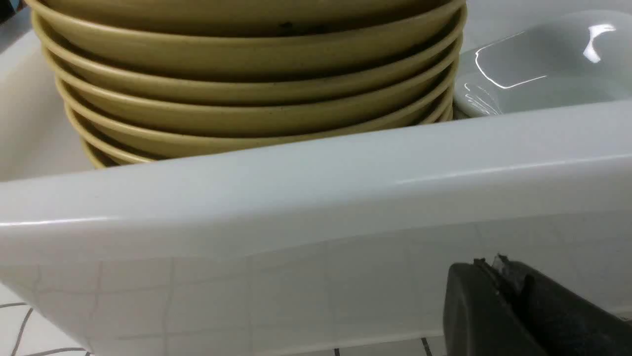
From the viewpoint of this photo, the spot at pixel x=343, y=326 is 215 mm away.
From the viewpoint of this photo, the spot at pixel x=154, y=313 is 192 mm away.
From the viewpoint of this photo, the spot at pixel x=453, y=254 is 171 mm away.
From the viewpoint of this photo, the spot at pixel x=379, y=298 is 196 mm away.
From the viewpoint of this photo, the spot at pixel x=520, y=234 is 161 mm away.
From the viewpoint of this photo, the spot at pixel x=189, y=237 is 131 mm away.
